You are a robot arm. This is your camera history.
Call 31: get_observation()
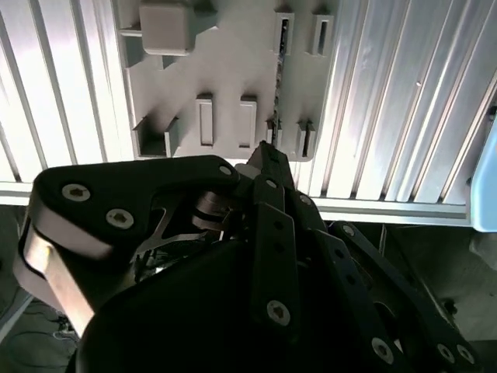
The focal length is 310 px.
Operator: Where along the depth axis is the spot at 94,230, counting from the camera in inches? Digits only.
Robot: 2.7
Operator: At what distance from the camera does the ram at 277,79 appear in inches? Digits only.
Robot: 12.7
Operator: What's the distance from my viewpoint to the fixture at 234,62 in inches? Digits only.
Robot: 12.4
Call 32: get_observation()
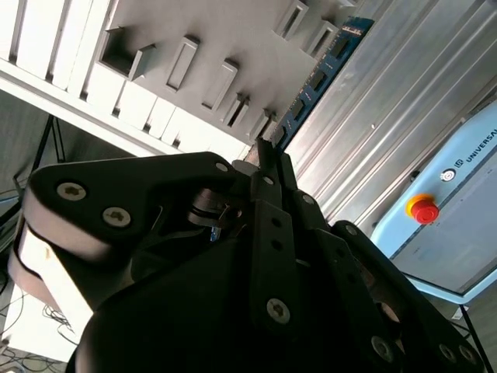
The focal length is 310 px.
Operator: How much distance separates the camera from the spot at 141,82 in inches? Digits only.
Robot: 13.6
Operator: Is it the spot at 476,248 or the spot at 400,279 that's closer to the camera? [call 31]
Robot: spot at 400,279
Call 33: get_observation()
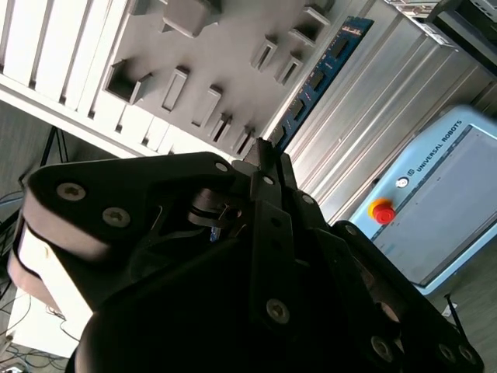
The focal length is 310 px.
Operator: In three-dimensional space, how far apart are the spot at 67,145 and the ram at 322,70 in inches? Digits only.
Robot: 56.1
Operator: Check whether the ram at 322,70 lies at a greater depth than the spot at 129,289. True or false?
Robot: true
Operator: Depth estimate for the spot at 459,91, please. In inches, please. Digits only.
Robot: 15.8
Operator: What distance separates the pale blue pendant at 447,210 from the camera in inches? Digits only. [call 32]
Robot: 15.6
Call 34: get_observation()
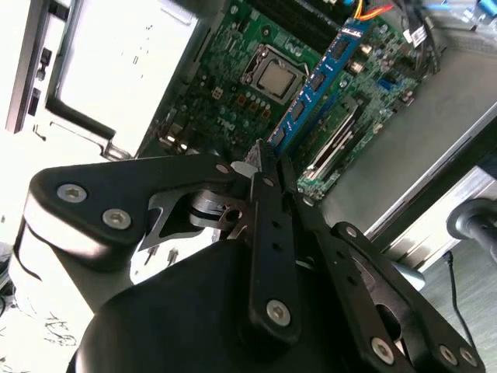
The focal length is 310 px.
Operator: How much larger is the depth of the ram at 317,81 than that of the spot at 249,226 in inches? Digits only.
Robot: 2.3
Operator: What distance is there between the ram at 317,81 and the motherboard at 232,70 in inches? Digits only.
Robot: 9.6
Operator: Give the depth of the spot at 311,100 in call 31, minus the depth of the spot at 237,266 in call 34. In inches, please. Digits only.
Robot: 10.0
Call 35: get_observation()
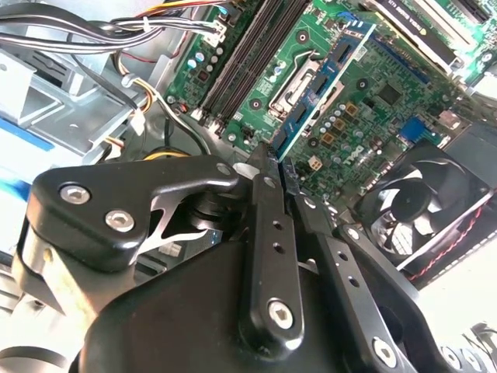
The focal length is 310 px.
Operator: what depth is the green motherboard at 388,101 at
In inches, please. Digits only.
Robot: 12.0
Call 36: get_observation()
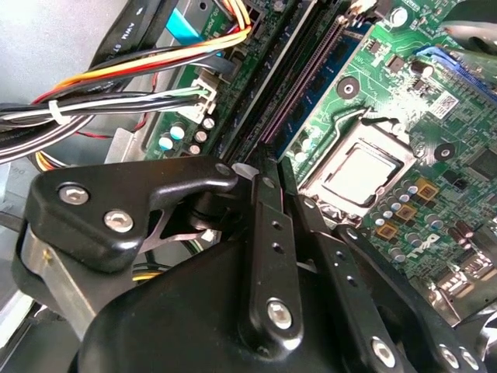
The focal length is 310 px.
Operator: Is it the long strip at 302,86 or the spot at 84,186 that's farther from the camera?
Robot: long strip at 302,86
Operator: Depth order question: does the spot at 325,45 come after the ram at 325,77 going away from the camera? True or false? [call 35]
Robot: true
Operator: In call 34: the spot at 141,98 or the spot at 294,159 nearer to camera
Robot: spot at 141,98
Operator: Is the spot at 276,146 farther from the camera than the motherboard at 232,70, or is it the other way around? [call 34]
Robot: motherboard at 232,70
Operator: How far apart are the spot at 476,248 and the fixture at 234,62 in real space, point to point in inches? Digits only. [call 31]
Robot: 59.9
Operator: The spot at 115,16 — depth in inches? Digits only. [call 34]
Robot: 8.8
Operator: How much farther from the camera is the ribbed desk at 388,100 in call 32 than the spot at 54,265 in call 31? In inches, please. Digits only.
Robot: 11.2
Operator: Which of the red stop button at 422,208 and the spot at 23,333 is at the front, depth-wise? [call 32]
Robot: red stop button at 422,208
